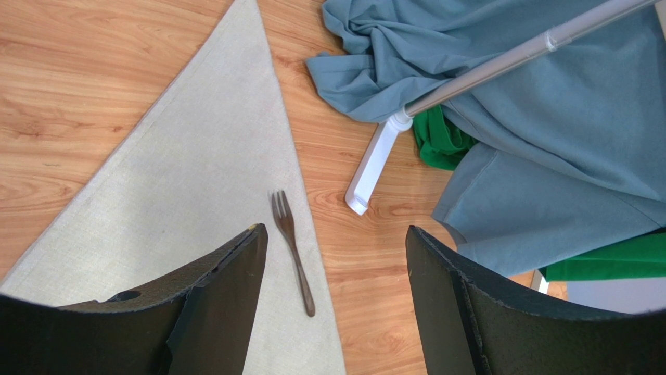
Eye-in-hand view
To center on the grey-blue cloth located at [555, 190], the arm must translate right.
To be in line with the fork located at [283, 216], the fingertips should slide 3 inches left.
Ignoring sideways offset, the grey-blue cloth located at [555, 190] is ahead of the fingertips along the gripper's axis by 7 inches.
The approach depth from the fingertips to the fork is about 7 inches.
